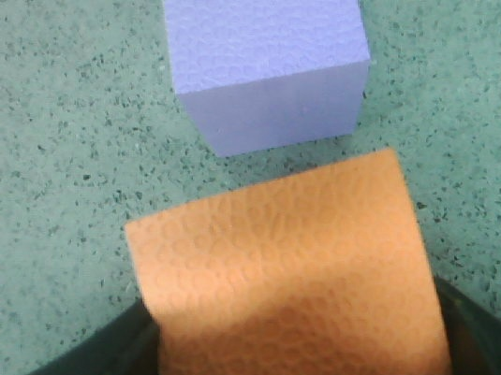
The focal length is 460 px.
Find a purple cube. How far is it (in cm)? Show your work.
Location: (272, 72)
Edges: (172, 78), (366, 78)
Apparent size = 366 − 172 = 194 px
Physical size ≈ 6.0 cm
Depth = focal length × physical size ÷ apparent size = 460 × 6.0 ÷ 194 = 14.2 cm
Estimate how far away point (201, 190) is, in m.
0.192
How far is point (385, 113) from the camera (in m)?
0.196
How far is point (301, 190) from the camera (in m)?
0.095
